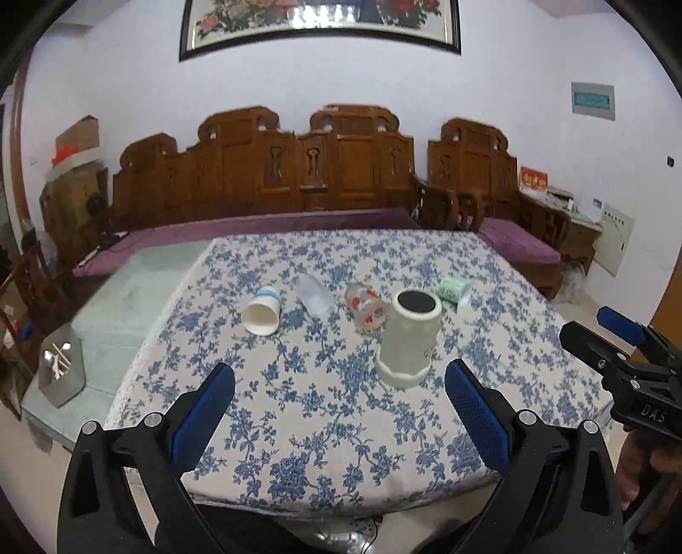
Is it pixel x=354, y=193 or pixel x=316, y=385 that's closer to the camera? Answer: pixel x=316, y=385
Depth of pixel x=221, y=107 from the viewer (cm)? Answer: 120 centimeters
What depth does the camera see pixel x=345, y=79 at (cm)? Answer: 118 centimeters
